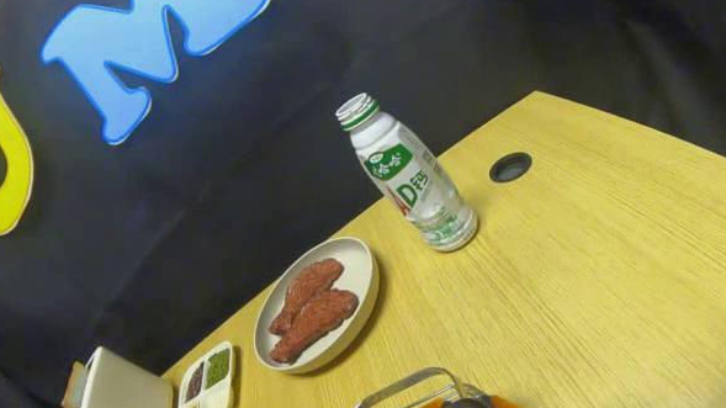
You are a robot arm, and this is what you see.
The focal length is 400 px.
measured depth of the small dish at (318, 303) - 449 mm
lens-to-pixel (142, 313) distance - 654 mm
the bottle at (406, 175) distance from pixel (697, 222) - 244 mm
